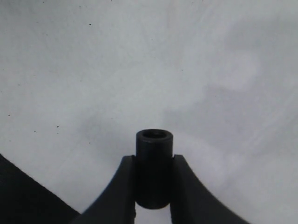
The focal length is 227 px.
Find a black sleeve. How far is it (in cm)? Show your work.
Position in the image: (153, 179)
Edge pixels: (154, 128), (154, 209)
Apparent span = 209 - 128 = 81 px
Real span: about 3.9 cm
Distance from the camera = focal length * real span / apparent span = 227 * 3.9 / 81 = 10.9 cm
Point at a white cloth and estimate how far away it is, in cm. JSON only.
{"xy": [70, 70], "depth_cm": 22.4}
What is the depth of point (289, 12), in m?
0.220
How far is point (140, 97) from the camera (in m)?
0.230
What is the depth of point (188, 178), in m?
0.091
